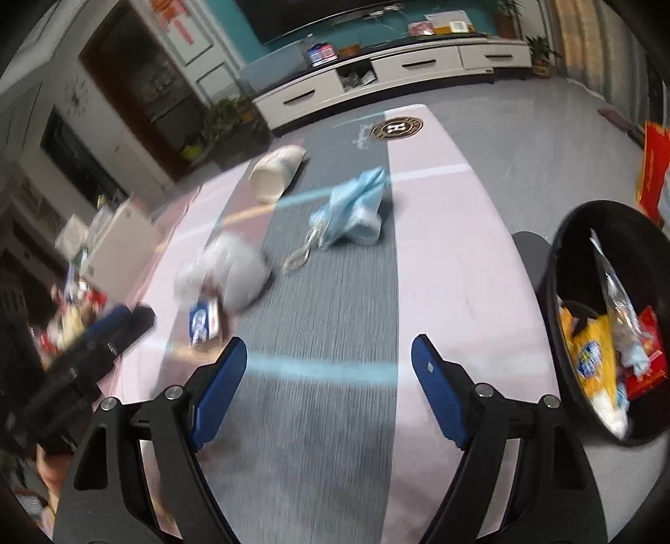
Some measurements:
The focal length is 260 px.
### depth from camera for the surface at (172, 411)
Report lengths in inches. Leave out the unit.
2.5

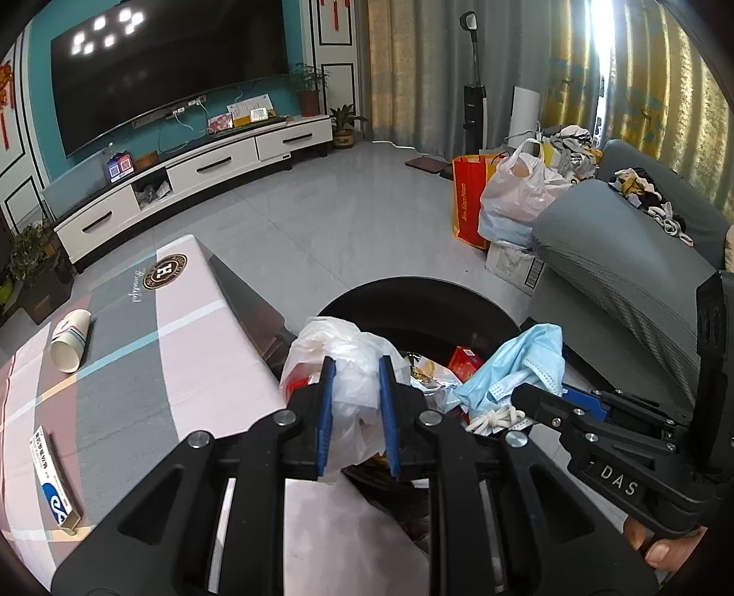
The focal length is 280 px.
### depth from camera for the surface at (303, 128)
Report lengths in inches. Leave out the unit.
67.4

